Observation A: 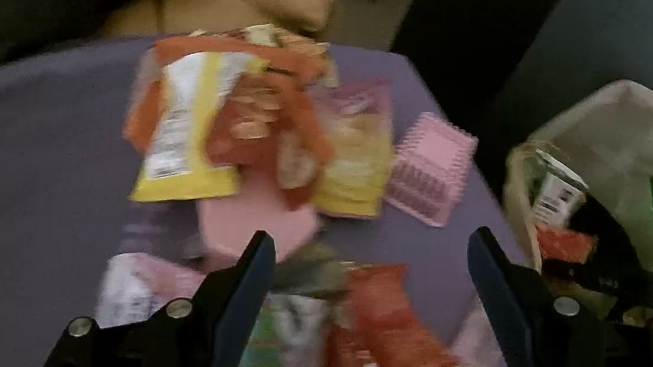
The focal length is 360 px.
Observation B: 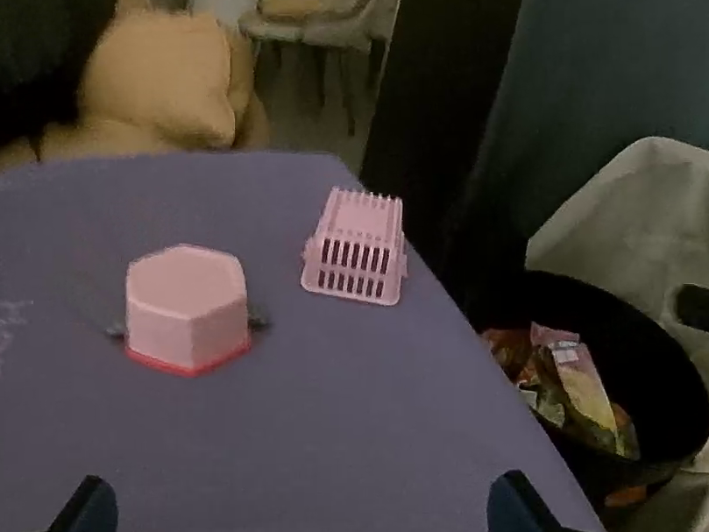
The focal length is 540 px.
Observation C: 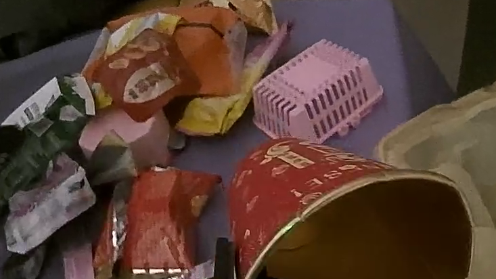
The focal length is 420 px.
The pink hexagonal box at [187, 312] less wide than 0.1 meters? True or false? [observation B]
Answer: true
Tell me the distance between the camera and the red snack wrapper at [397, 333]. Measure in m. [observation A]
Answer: 0.159 meters from the camera.
